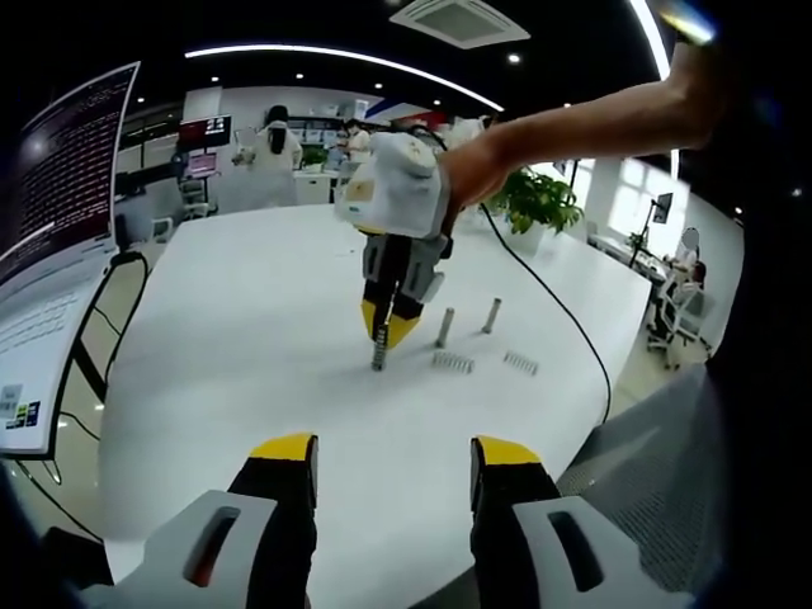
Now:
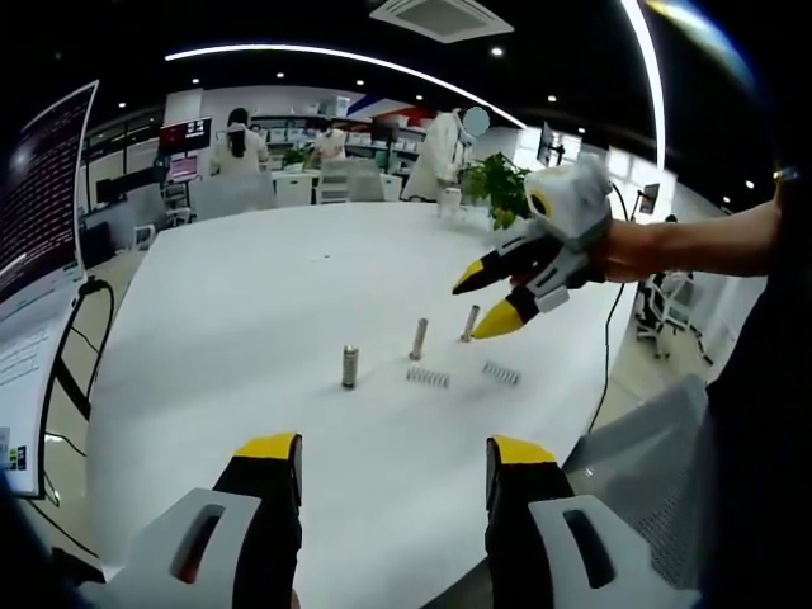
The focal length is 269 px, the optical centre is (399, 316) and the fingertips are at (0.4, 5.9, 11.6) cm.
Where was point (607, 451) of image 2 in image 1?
[616, 441]
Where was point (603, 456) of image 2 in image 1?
[613, 445]
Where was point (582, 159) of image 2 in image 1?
[597, 168]
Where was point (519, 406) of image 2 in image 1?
[536, 394]
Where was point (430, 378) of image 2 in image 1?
[455, 364]
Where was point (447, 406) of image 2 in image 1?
[468, 393]
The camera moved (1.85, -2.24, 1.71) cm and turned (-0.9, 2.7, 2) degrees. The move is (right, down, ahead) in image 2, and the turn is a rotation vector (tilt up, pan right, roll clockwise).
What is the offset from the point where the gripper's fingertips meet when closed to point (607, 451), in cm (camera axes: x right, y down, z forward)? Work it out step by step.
In image 1: (616, 441)
Lens distortion: too large to triangulate
Estimated depth: about 20.4 cm
Right of the camera: about 23.2 cm
Down from the camera: about 15.0 cm
From the fingertips = (right, down, depth) - fingertips = (23.2, 15.0, 20.4) - (0.4, 5.9, 11.6) = (22.8, 9.1, 8.8) cm
Is that point where the fingertips would close? no
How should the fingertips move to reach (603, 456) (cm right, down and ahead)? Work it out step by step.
In image 1: (613, 445)
Lens distortion: too large to triangulate
Estimated depth: about 20.4 cm
Right of the camera: about 22.7 cm
Down from the camera: about 15.5 cm
From the fingertips = (right, down, depth) - fingertips = (22.7, 15.5, 20.4) - (0.4, 5.9, 11.6) = (22.3, 9.6, 8.8) cm
Is that point where the fingertips would close? no
